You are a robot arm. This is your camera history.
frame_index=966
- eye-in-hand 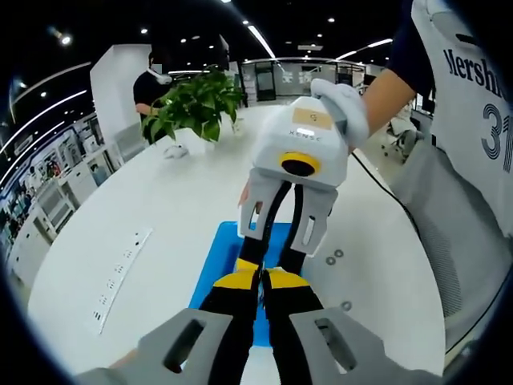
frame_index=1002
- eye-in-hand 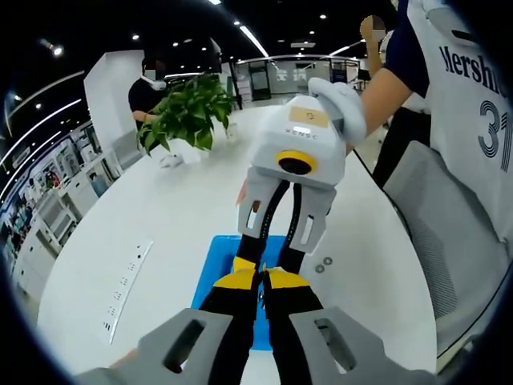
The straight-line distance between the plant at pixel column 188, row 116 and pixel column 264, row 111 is 39 inches.
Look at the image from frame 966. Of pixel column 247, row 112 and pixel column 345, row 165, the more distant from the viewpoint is pixel column 247, row 112.
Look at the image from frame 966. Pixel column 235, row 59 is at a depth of 185 inches.
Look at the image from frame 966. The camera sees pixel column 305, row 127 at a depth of 4 inches.
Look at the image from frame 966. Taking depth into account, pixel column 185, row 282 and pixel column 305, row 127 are 10 inches apart.
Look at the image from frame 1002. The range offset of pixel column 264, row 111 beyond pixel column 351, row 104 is 48 inches.
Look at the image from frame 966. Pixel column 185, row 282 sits 9 inches from the camera.
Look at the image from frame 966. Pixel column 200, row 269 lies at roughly 10 inches from the camera.
